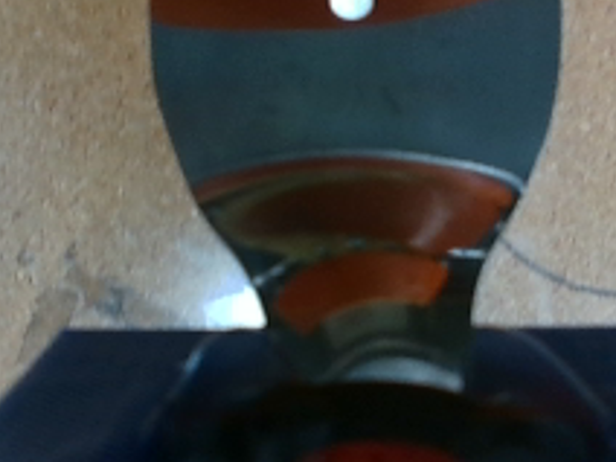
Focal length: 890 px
Need depth of pixel <74, 184> from the camera. Give it in cm. Around 25.6 centimeters
Find the depth of pixel <10, 117>. Give it in cm. Around 25.1 centimeters
Pixel <570, 216> — depth, in cm? Around 28.6 centimeters
From where this photo was taken, how far away is pixel <47, 306>, in cm? Around 25.7 centimeters
What's the distance to pixel <568, 187> from the camera position, in cm? Around 28.5 centimeters
the depth at pixel <579, 303>, in cm? Around 28.9 centimeters
Estimate how far from the lens pixel <576, 103> is. Give it in cm. Around 28.4 centimeters
